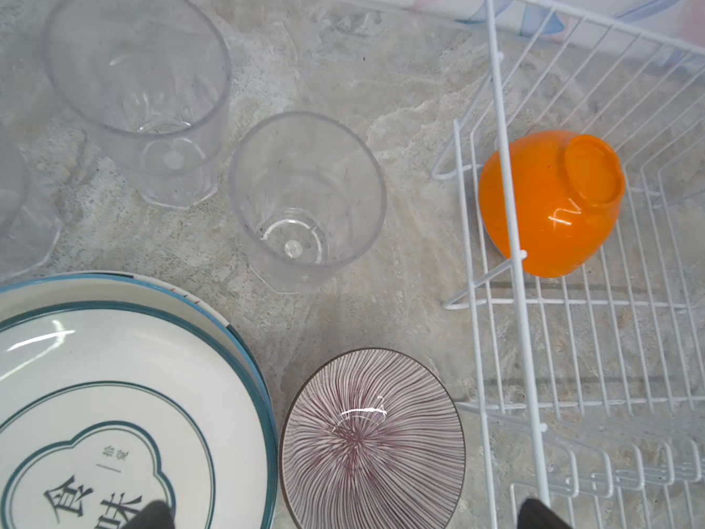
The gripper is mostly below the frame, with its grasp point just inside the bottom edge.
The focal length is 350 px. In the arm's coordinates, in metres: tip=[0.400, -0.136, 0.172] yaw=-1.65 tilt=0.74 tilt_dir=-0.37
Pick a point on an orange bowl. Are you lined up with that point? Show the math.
Orange bowl: pixel (566, 167)
Where the gripper would land, going straight down: (291, 461)
Gap right in the image: about 0.189 m
Gap up in the image: about 0.183 m
Image right, in the arm's axes = (cos(yaw), sin(yaw)) = (cos(-1.65), sin(-1.65)) = (-0.079, -0.997)
Image up, in the arm's axes = (-sin(yaw), cos(yaw)) = (0.997, -0.079)
Move = gap right * image right + gap up * image up = 0.189 * (-0.079, -0.997) + 0.183 * (0.997, -0.079) = (0.168, -0.203) m
Target = tip + move = (0.400, -0.136) + (0.168, -0.203) = (0.568, -0.339) m
Length of the move = sqrt(0.168^2 + (-0.203)^2) = 0.264 m
Lined up (within 0.02 m)? 0.264 >= 0.02, so no
